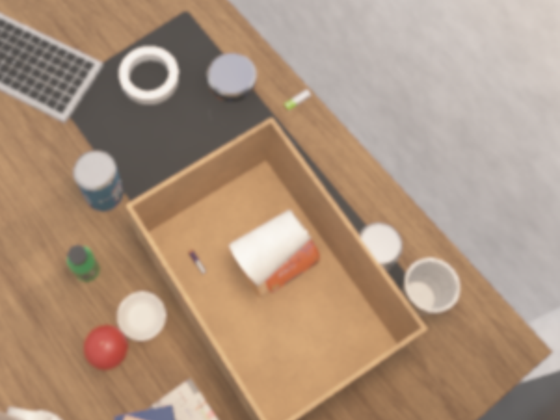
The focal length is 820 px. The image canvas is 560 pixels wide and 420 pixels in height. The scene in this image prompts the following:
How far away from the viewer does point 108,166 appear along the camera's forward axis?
1261 millimetres

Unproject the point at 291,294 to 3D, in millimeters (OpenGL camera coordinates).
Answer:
(17, -135, -1342)

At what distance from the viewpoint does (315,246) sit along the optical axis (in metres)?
1.311

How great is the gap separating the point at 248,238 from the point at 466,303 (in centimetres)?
38.0

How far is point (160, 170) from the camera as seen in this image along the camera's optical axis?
4.573ft

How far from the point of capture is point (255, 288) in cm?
130.5

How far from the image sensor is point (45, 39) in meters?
1.436

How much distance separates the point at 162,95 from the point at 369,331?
0.527 meters

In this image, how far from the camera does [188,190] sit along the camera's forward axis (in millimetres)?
1294

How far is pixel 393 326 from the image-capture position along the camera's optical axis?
129.1 cm

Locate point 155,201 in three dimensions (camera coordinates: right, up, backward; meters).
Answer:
(-0.191, 0.012, -1.243)

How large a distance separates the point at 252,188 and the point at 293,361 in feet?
0.955

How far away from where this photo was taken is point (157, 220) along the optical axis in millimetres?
1328

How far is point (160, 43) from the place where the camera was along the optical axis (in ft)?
4.813

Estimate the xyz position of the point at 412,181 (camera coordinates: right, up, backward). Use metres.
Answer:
(0.333, 0.075, -2.121)

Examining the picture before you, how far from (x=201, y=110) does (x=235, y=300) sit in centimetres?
34.1
